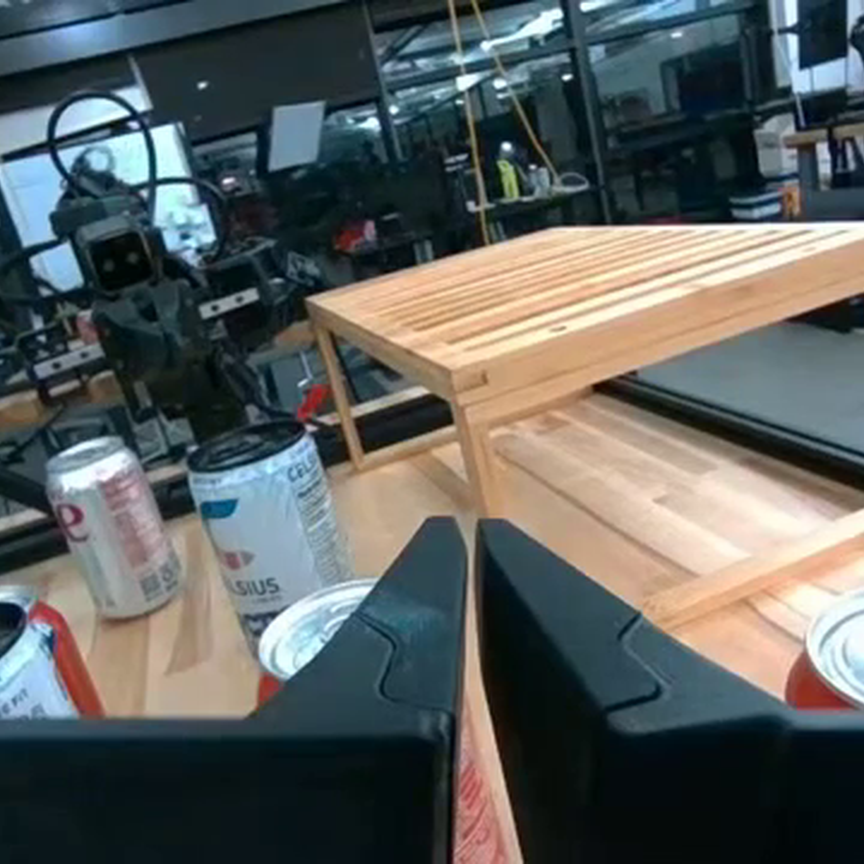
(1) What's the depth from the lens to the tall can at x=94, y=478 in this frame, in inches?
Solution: around 20.5 in
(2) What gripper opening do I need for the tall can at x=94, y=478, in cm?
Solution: around 5.9 cm
